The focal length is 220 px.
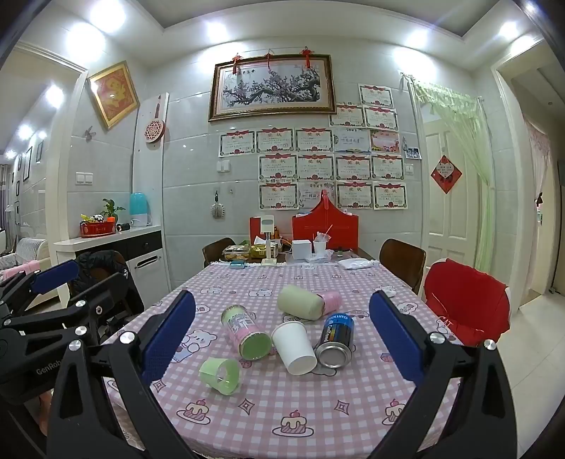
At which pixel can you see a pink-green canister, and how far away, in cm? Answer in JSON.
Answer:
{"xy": [246, 332], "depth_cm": 36.1}

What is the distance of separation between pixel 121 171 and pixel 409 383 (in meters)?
2.088

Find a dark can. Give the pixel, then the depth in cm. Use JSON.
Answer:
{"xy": [335, 341], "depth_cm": 32.3}

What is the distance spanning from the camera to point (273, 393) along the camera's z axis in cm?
27.7

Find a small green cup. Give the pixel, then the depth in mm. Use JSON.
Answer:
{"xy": [221, 374], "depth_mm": 267}

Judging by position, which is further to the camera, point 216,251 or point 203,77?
point 203,77

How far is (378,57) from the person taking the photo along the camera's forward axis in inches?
50.46

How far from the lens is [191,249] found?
161.8 centimetres

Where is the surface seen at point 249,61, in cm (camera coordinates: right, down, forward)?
(-26.3, -138.3, 138.3)

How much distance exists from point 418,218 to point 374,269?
0.879m

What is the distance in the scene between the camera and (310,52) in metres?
1.328

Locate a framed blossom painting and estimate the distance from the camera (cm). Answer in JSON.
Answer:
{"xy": [271, 87], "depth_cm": 140.1}

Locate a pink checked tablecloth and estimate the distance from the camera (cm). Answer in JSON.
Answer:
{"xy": [283, 406], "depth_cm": 24.7}

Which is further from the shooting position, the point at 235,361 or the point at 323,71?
the point at 323,71

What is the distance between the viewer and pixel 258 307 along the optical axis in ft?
1.955

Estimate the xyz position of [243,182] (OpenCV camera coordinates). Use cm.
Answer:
(-26.7, -34.5, 152.0)

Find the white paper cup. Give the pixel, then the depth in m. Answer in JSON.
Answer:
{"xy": [294, 346], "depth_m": 0.332}

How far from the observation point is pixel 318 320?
51.1 cm

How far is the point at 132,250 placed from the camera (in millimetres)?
1243

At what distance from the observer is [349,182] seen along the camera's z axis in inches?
57.11

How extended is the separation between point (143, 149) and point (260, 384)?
1932mm

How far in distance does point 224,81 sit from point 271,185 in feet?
3.211

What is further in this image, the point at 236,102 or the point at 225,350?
the point at 236,102
